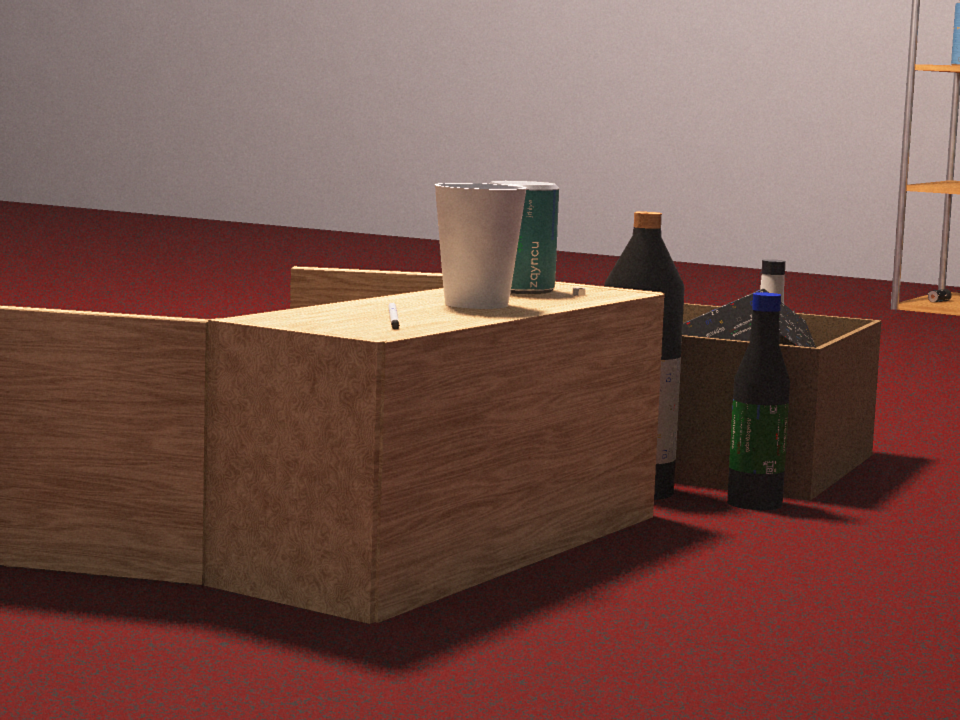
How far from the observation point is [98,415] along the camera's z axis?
64.64 inches

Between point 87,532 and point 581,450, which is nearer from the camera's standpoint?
point 87,532

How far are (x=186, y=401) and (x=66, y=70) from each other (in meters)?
4.337

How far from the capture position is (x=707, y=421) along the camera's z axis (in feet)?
6.929

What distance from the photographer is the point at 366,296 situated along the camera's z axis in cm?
205.4

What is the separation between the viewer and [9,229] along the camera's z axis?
16.285 ft

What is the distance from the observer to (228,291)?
378.6 cm

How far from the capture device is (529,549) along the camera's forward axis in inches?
69.21

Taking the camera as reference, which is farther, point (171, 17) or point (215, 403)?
point (171, 17)

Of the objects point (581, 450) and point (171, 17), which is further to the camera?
point (171, 17)

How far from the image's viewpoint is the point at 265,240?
16.118 ft

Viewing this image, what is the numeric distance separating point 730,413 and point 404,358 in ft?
2.141

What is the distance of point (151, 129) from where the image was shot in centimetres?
559.0

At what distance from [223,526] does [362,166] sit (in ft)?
11.967

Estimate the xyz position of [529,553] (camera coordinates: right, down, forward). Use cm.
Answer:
(4.7, 18.2, 175.9)

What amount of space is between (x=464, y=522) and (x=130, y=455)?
0.981 feet

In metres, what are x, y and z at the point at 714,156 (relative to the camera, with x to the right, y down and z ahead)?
(0.584, -0.507, 4.664)

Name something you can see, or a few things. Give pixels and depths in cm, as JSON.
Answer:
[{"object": "cup", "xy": [478, 242], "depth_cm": 174.4}]
